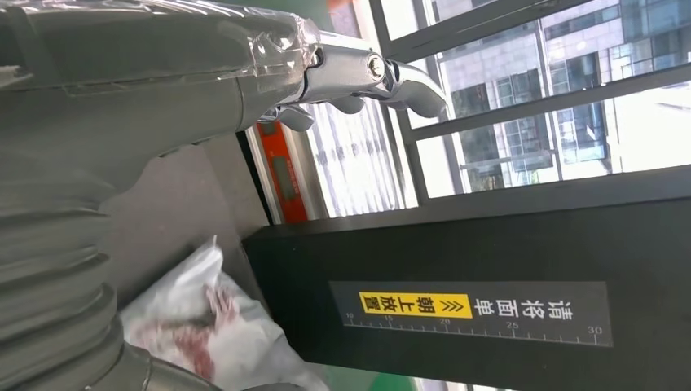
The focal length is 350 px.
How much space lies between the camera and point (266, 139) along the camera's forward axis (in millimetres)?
410

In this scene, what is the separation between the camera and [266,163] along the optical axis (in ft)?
1.34

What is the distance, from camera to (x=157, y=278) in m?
0.28

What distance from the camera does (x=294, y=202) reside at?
0.41 meters

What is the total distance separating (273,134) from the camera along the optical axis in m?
0.41

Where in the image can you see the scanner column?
[488, 292]
